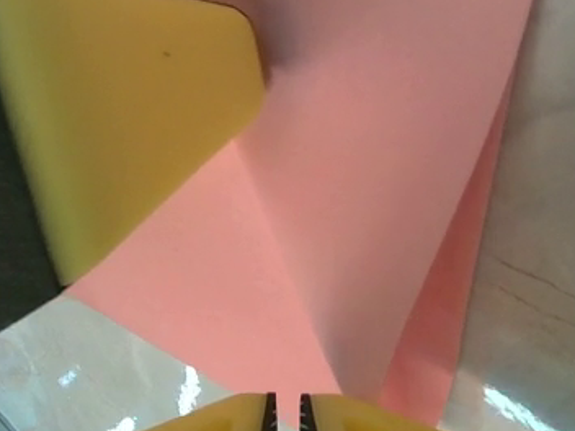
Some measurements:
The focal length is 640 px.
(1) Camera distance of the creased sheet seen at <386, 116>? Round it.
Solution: Roughly 0.09 m from the viewpoint.
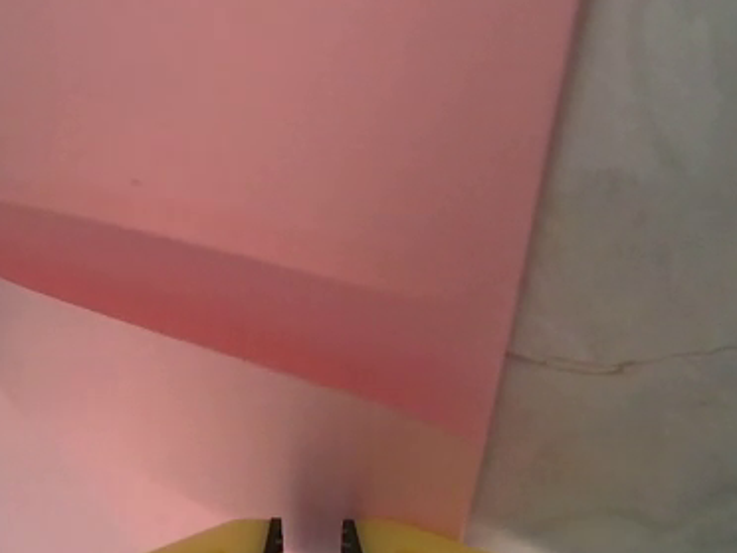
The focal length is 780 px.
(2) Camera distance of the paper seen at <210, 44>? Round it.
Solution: Roughly 0.10 m from the viewpoint.
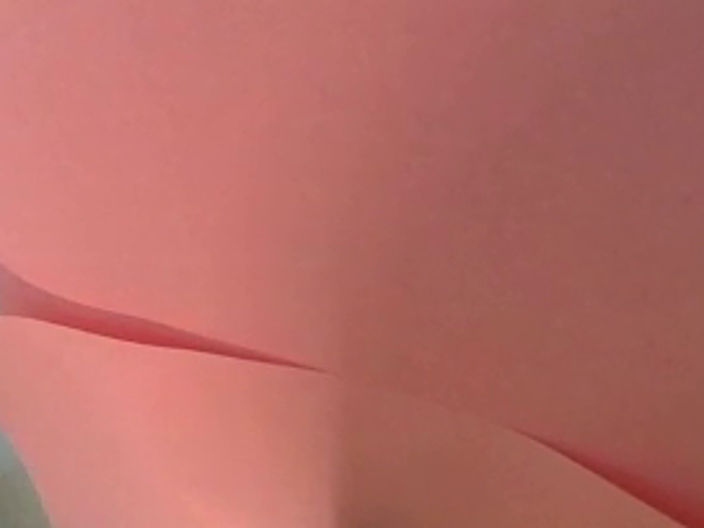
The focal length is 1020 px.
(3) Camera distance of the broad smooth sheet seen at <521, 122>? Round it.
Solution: Roughly 0.06 m from the viewpoint.
